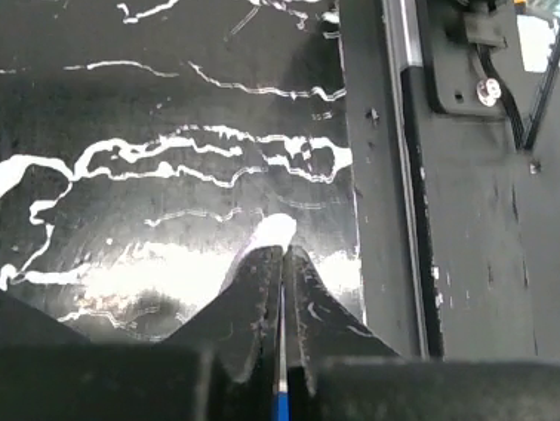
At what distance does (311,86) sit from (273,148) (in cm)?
4.5

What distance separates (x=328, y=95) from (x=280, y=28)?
46 mm

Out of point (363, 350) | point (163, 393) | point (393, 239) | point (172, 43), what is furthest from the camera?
point (393, 239)

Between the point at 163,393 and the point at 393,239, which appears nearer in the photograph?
the point at 163,393

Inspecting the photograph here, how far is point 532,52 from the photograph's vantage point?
0.36 meters

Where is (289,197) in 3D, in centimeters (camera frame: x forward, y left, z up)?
(30.3, -0.5, 0.7)

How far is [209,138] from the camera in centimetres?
29.5

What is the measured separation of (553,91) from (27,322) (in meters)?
0.36

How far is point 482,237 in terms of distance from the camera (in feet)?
1.10

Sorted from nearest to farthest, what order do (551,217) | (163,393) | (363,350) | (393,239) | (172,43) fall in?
1. (163,393)
2. (363,350)
3. (172,43)
4. (393,239)
5. (551,217)

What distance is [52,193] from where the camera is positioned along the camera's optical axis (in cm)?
26.5

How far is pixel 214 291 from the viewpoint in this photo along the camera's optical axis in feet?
0.92

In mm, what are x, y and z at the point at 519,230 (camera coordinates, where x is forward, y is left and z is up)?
(342, -143, -12)

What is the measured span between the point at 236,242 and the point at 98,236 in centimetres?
6.5

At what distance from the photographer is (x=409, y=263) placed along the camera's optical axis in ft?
1.08

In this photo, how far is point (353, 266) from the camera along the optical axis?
1.007 ft

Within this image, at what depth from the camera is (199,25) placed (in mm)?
304

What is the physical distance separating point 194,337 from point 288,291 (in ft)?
0.09

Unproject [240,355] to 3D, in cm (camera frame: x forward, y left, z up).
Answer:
(7.9, 0.5, -2.0)

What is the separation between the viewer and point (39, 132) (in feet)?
0.88

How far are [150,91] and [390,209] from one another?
0.487 feet

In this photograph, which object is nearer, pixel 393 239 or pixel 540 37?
pixel 393 239

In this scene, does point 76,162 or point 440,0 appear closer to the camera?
point 76,162
